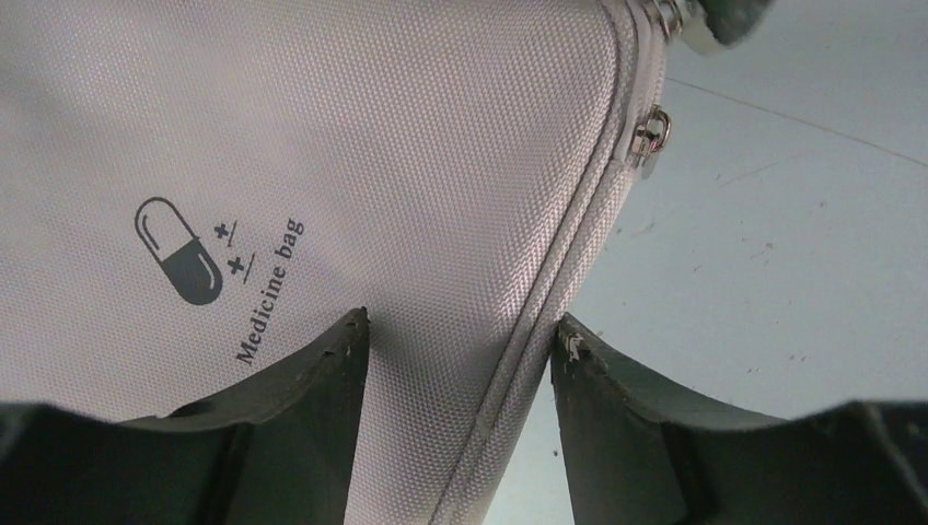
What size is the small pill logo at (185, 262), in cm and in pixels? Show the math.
True span: about 4.1 cm
Edge pixels: (144, 201), (212, 301)
Apparent span = sqrt((212 - 144)^2 + (301 - 201)^2) = 121 px
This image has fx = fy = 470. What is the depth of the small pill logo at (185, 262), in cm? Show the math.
Depth = focal length * true span / apparent span = 470 * 4.1 / 121 = 15.9 cm
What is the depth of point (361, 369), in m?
0.12
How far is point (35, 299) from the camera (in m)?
0.16
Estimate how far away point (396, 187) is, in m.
0.14
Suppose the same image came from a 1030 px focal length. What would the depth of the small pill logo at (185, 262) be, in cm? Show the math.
Depth = focal length * true span / apparent span = 1030 * 4.1 / 121 = 34.9 cm
